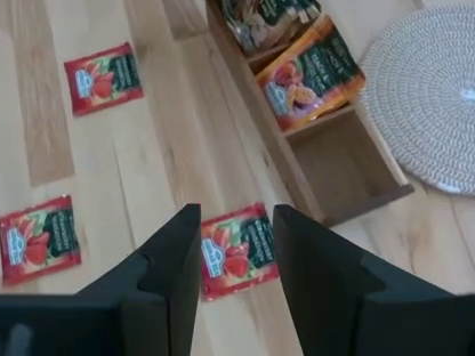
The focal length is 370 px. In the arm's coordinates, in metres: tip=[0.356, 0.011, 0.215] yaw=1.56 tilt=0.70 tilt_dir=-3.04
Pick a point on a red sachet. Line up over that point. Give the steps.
Red sachet: pixel (238, 241)
Going straight down, the gripper lands at: (237, 259)
Gap right in the image ≈ 0.001 m
Gap up in the image ≈ 0.016 m
Image right, in the arm's axes = (cos(yaw), sin(yaw)) = (cos(1.56), sin(1.56)) = (0.011, 1.000)
Image up, in the arm's axes = (-sin(yaw), cos(yaw)) = (-1.000, 0.011)
Move = gap right * image right + gap up * image up = 0.001 * (0.011, 1.000) + 0.016 * (-1.000, 0.011) = (-0.016, 0.001) m
Target = tip + move = (0.356, 0.011) + (-0.016, 0.001) = (0.340, 0.012) m
Distance to move = sqrt((-0.016)^2 + 0.001^2) = 0.016 m
Lined up to begin with (within 0.02 m)? 0.016 < 0.02, so yes
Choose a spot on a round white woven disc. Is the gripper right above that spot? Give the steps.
Round white woven disc: pixel (464, 95)
Going straight down, the gripper lands at: (237, 259)
Gap right in the image ≈ 0.214 m
Gap up in the image ≈ 0.146 m
Image right, in the arm's axes = (cos(yaw), sin(yaw)) = (cos(1.56), sin(1.56)) = (0.011, 1.000)
Image up, in the arm's axes = (-sin(yaw), cos(yaw)) = (-1.000, 0.011)
Move = gap right * image right + gap up * image up = 0.214 * (0.011, 1.000) + 0.146 * (-1.000, 0.011) = (-0.144, 0.216) m
Target = tip + move = (0.356, 0.011) + (-0.144, 0.216) = (0.212, 0.227) m
Distance to move = sqrt((-0.144)^2 + 0.216^2) = 0.260 m
Lined up (within 0.02 m)? 0.260 >= 0.02, so no
